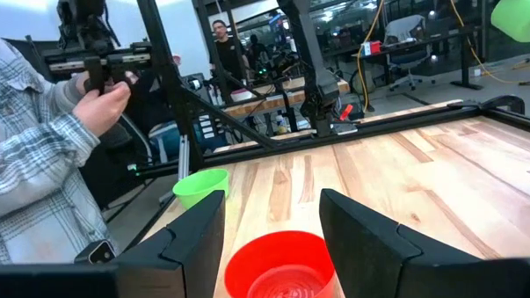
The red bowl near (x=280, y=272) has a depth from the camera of 13.9 inches.
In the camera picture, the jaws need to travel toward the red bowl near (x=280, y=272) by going down.
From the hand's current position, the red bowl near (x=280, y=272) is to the right.
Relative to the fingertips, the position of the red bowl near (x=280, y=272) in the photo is lower.
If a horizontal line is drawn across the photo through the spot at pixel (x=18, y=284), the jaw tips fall above it.
